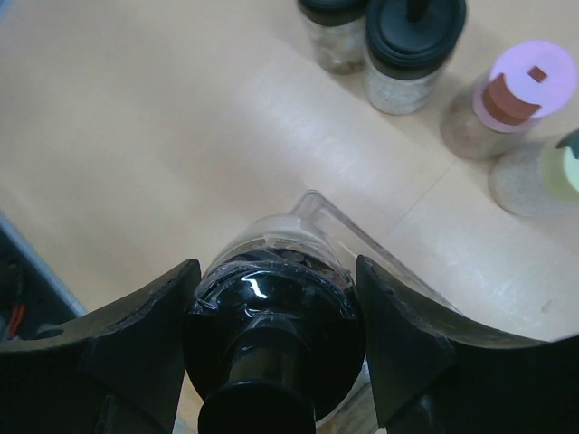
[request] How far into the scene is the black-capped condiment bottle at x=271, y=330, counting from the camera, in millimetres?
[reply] 94 mm.
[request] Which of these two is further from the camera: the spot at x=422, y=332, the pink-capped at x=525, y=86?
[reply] The pink-capped at x=525, y=86.
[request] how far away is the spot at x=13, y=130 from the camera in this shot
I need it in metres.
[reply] 0.426 m.
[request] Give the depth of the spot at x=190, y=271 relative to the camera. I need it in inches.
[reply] 5.0 in.
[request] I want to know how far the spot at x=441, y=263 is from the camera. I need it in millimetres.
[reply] 317 mm.
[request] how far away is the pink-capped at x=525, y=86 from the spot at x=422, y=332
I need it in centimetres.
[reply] 20.0 cm.
